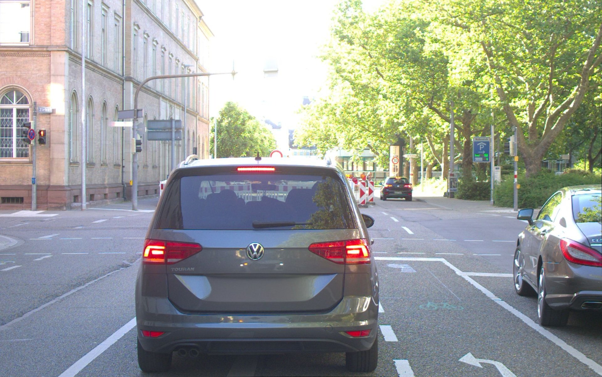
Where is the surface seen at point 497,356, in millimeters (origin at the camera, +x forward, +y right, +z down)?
(8909, 1644, 1414)

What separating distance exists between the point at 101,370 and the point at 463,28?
46430 mm

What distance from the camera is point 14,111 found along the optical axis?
146 ft

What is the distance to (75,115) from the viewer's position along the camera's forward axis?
39.8 meters

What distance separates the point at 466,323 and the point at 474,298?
2.26 metres

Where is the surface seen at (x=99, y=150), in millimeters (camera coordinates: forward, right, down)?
(45314, -8423, -1406)

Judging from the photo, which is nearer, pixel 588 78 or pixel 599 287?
pixel 599 287

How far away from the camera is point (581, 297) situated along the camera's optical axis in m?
9.75

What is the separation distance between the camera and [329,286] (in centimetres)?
730

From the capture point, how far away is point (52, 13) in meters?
39.9

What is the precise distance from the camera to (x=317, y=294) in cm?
732

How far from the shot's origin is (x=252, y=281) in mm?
7276

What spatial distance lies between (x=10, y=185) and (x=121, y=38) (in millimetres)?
11771

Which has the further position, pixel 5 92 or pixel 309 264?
pixel 5 92

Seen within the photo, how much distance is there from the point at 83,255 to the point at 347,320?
12989mm

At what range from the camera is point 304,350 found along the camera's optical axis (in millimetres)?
7298

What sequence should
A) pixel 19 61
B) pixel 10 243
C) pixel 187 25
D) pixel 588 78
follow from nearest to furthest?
pixel 10 243, pixel 19 61, pixel 588 78, pixel 187 25

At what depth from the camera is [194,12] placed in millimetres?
74550

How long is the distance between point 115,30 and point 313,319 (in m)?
42.6

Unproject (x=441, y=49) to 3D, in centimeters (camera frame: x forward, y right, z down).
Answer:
(5186, 690, -649)

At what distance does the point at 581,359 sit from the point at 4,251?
47.4ft

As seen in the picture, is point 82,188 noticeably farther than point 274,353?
Yes

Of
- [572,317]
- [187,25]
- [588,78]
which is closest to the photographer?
[572,317]
